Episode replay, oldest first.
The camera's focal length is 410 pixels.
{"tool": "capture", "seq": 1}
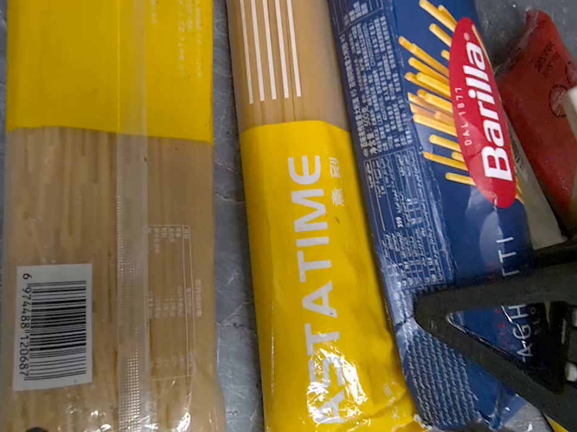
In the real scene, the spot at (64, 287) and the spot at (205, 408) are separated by 7 cm, point to point.
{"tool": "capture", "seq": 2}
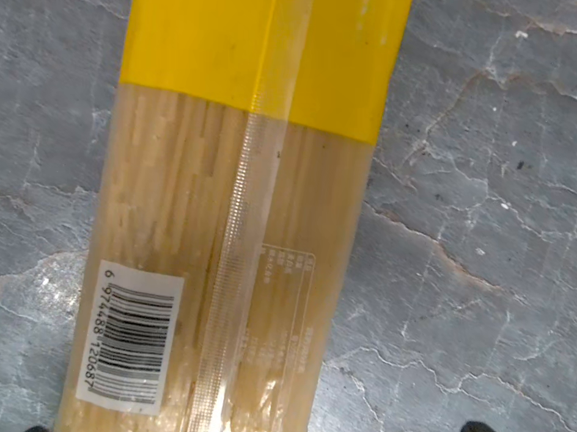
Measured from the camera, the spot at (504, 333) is 17 cm away.
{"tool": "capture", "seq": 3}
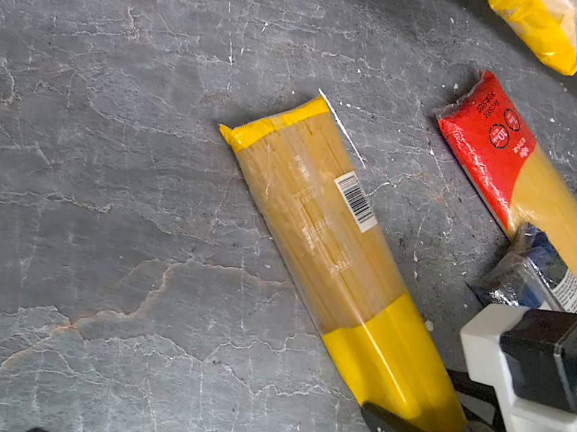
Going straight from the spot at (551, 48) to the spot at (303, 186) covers 16 cm.
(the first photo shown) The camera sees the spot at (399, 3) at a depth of 19 cm.
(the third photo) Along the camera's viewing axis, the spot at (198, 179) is 27 cm out.
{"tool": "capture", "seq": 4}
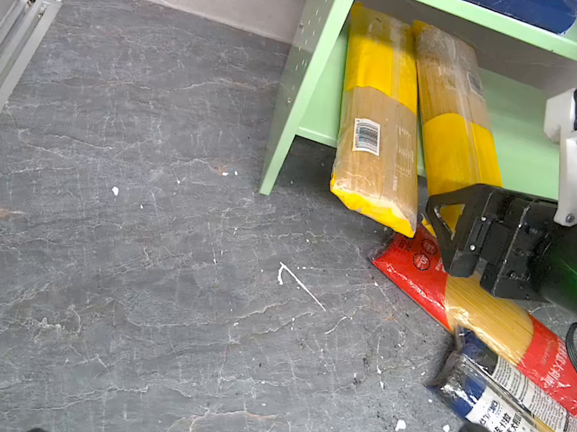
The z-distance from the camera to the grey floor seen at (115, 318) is 38 cm.
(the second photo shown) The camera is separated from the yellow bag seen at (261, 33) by 11 cm.
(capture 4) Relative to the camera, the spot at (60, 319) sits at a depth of 37 cm.
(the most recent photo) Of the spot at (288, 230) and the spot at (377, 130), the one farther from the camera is the spot at (288, 230).
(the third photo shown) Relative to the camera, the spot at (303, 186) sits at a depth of 27 cm.
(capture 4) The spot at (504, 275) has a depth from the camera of 29 cm.
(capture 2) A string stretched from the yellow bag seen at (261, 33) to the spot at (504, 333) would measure 14 cm.
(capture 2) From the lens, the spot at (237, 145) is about 11 cm away.
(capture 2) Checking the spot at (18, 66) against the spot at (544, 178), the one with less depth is the spot at (18, 66).
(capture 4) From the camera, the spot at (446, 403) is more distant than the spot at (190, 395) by 7 cm.
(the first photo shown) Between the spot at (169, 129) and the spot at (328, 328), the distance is 11 cm.
